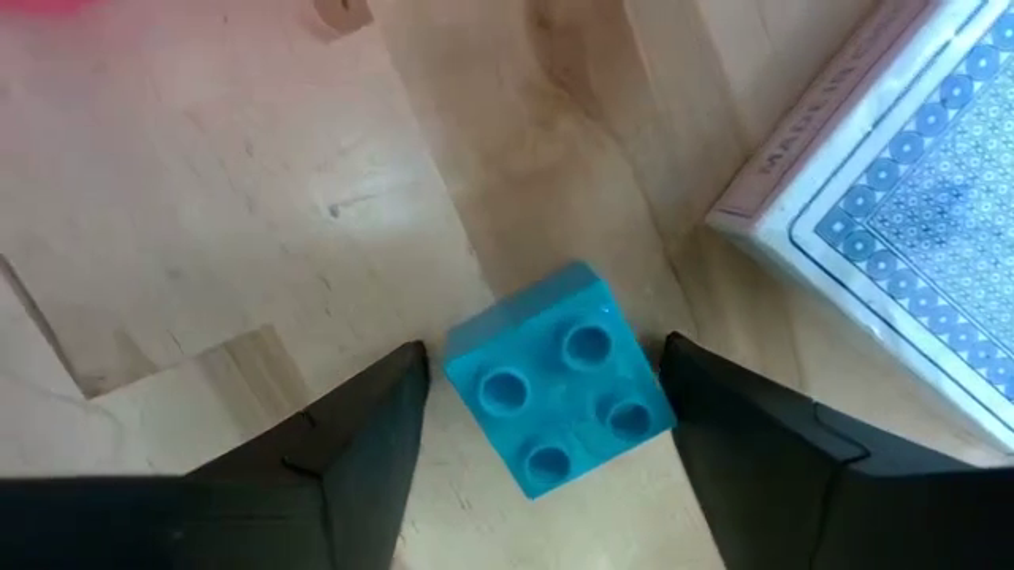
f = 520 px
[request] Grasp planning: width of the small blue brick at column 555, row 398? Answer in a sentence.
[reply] Edge to edge, the small blue brick at column 555, row 398 spans 3.1 cm.
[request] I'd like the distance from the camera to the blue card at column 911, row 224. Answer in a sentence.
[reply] The blue card at column 911, row 224 has a depth from the camera of 8.8 cm.
